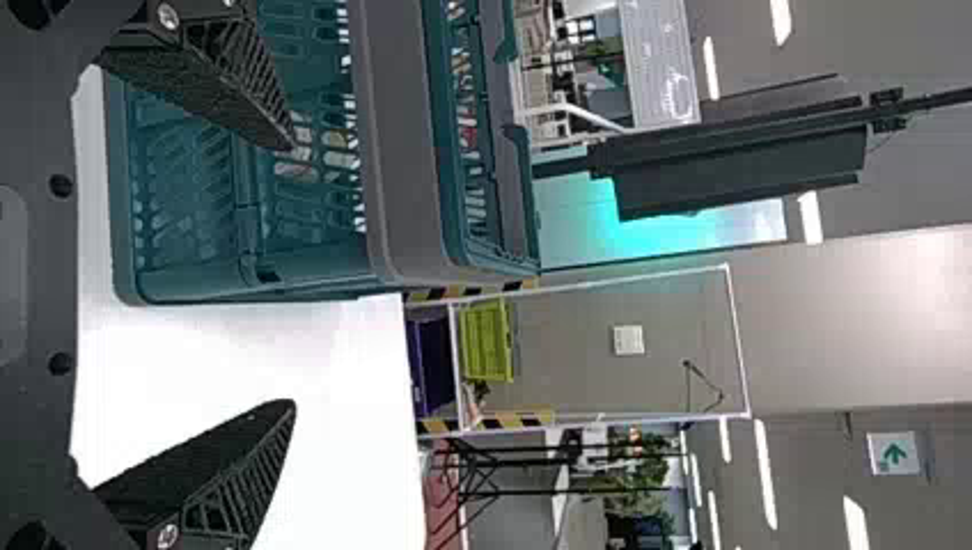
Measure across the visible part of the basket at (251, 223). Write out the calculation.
Actual span ≈ 38.8 cm
Edge pixels: (111, 159), (523, 138)
Apparent span = √((523 − 111)² + (159 − 138)²) = 413 px
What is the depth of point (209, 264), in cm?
31.9
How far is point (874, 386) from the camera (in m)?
1.983
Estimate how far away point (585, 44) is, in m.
8.033
